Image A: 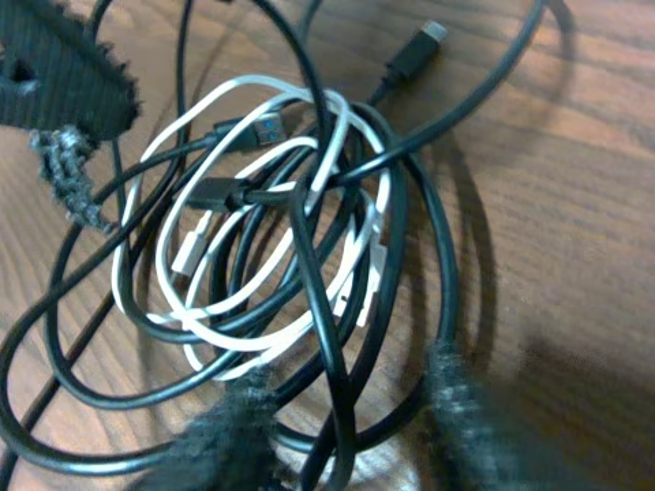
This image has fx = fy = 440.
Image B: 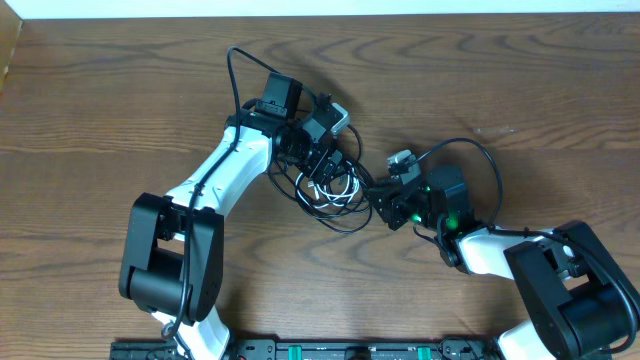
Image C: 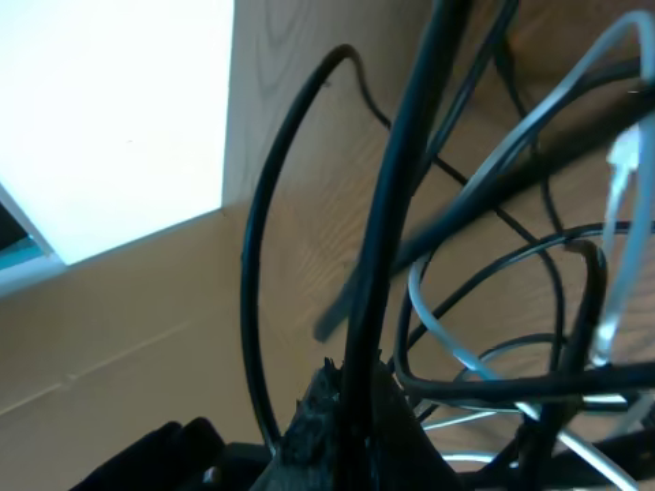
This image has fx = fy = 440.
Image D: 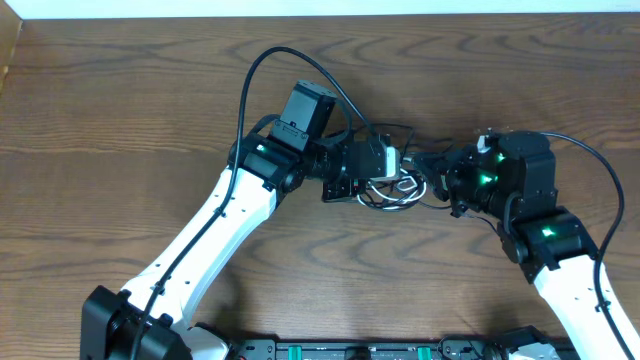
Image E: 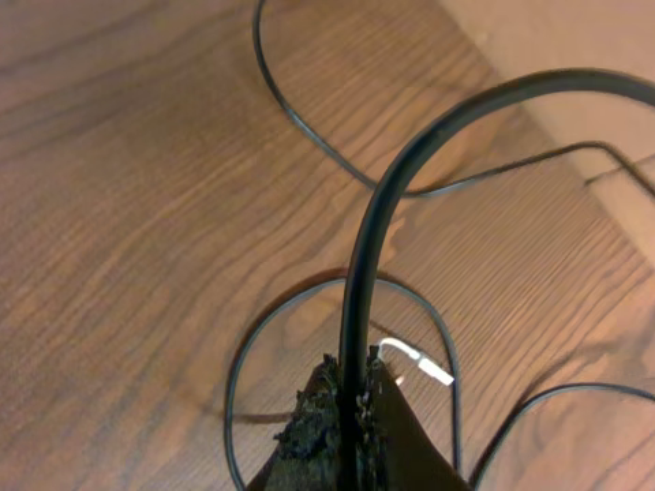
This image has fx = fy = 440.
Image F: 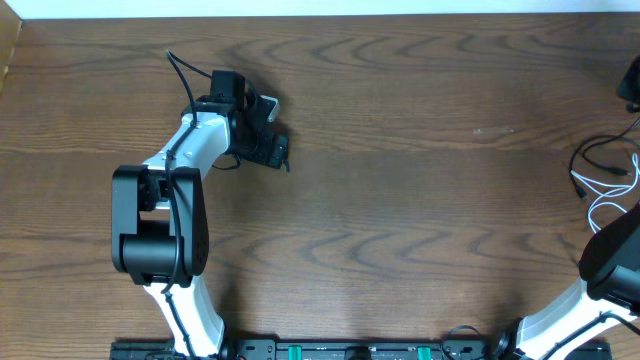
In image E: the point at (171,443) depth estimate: 268 millimetres.
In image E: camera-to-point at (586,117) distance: 334 millimetres.
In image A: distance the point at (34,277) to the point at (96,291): 60 millimetres.
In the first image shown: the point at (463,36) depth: 180 millimetres.
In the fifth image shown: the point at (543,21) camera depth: 315 millimetres.
